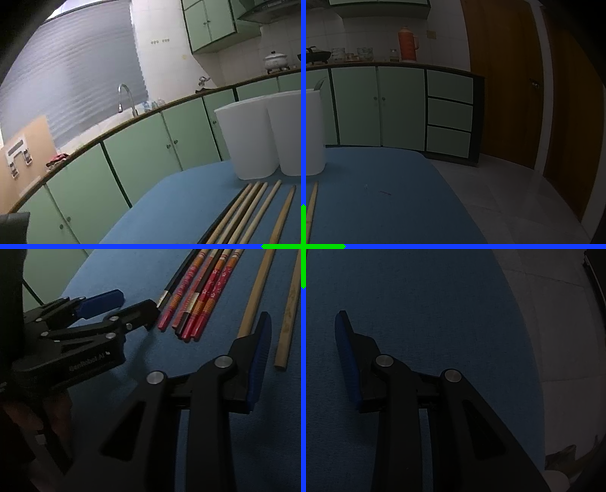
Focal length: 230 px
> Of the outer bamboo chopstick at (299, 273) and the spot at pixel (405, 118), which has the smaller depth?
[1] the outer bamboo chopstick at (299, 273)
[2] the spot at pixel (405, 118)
1
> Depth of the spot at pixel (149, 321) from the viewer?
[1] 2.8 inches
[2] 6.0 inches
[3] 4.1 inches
2
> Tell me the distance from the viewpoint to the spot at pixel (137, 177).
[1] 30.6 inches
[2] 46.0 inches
2
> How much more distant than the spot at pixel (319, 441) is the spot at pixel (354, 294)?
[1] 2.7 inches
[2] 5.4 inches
1
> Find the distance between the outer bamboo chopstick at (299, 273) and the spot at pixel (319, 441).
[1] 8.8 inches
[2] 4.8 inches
2
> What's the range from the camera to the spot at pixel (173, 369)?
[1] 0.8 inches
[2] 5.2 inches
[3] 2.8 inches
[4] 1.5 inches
2
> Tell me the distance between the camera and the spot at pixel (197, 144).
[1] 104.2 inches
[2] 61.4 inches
2
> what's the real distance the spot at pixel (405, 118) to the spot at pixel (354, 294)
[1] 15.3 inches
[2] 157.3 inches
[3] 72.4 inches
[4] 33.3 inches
3
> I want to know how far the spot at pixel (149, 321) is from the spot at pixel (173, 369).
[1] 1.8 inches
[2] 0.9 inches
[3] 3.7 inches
1
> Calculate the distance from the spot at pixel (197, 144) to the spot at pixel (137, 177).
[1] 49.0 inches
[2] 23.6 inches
2
